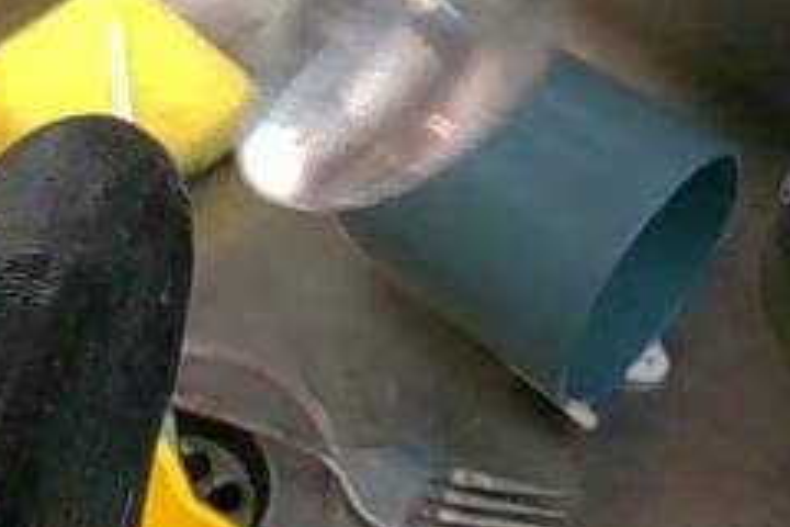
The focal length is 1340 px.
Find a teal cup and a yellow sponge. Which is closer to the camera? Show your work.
Teal cup: pixel (561, 242), depth ≈ 32.3 cm
Yellow sponge: pixel (51, 70), depth ≈ 40.0 cm
Comparison: 32.3 < 40.0
Closer: teal cup
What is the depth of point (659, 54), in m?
0.414
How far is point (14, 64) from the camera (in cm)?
40.0
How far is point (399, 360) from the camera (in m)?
0.376
